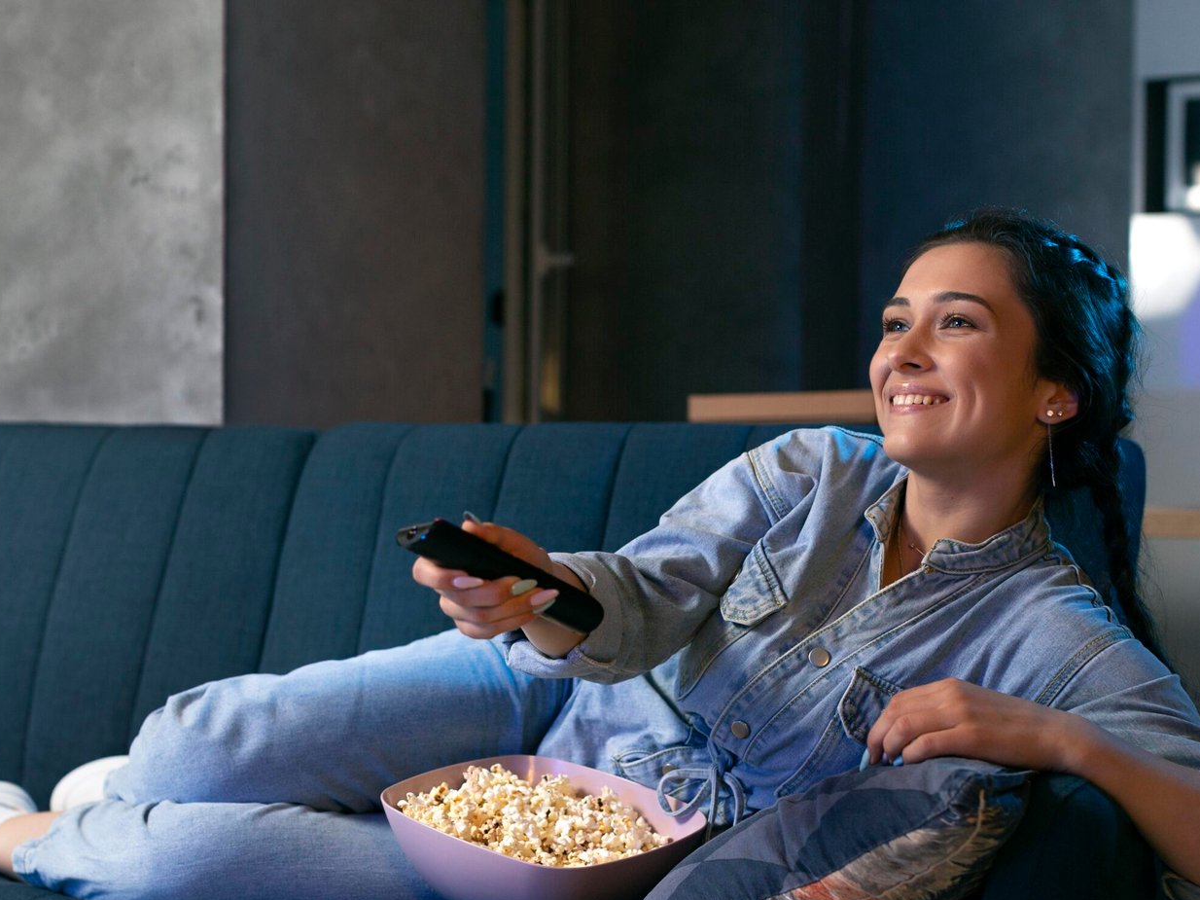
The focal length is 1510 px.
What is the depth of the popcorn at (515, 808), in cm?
140.1
